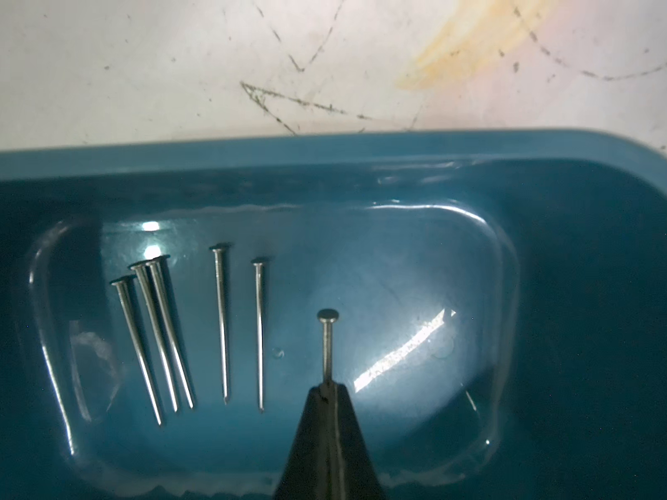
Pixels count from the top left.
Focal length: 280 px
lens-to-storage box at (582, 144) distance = 5.6 centimetres
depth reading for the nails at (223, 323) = 12.9 centimetres
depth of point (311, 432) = 7.4 centimetres
